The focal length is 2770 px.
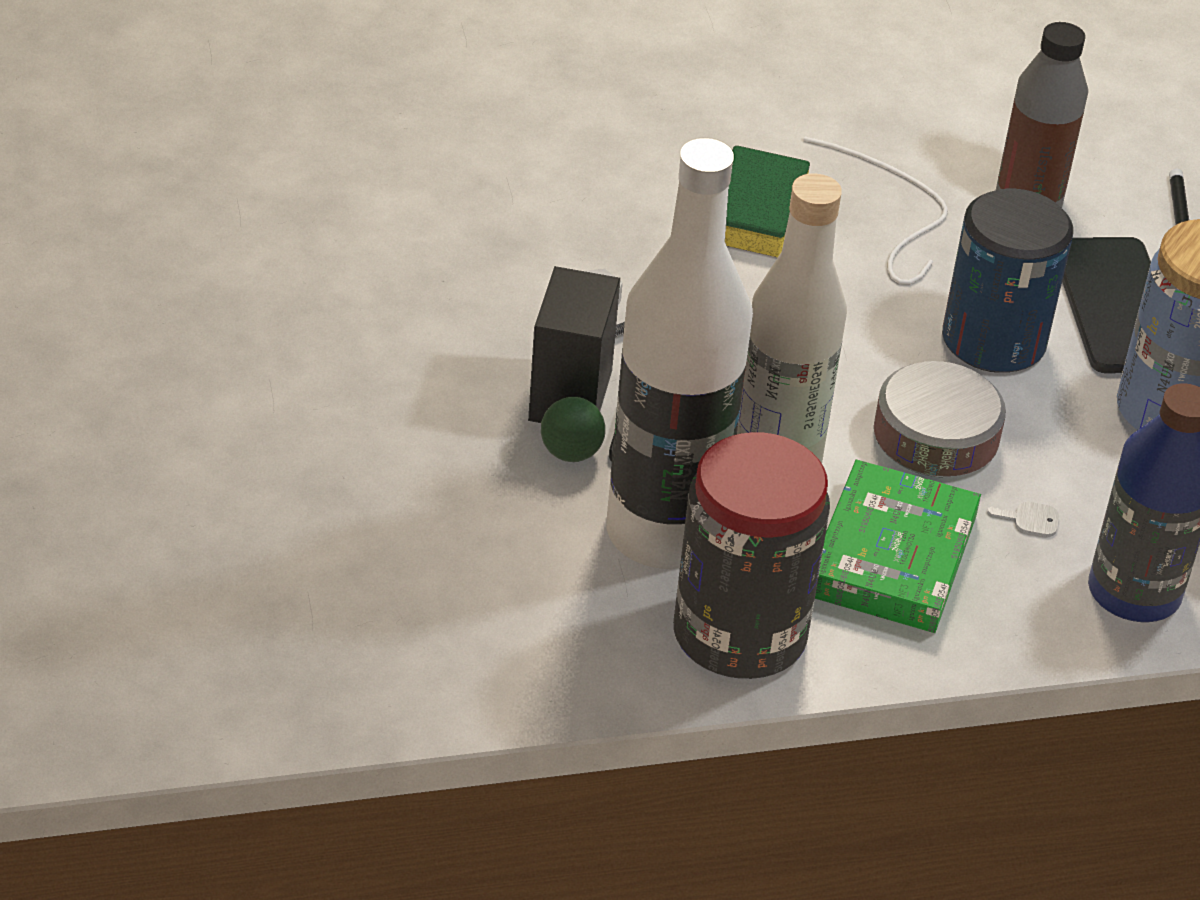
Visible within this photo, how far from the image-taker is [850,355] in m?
1.924

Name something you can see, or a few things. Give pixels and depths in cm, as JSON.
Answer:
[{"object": "key", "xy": [1031, 518], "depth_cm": 181.2}, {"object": "sponge", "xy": [760, 199], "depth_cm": 200.4}]

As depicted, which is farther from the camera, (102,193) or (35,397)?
(102,193)

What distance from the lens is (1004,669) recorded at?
1.718 meters

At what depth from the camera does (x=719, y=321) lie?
163.3 centimetres

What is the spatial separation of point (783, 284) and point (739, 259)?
0.918 feet

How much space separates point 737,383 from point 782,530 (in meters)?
0.112

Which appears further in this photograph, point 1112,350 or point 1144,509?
point 1112,350

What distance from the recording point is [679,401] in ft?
5.456

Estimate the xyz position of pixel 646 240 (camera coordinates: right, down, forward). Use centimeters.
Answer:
(3.4, -15.1, 200.1)

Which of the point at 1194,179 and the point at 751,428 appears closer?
the point at 751,428

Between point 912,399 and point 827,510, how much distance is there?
0.745 ft

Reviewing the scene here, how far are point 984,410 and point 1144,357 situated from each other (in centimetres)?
11.3

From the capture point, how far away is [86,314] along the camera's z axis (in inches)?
74.94

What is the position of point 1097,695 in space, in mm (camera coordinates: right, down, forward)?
(310, 153, 1724)

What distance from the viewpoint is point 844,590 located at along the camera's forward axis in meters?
1.737

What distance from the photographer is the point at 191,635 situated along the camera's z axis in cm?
169.5

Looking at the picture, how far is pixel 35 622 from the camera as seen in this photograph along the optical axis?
169.4 centimetres
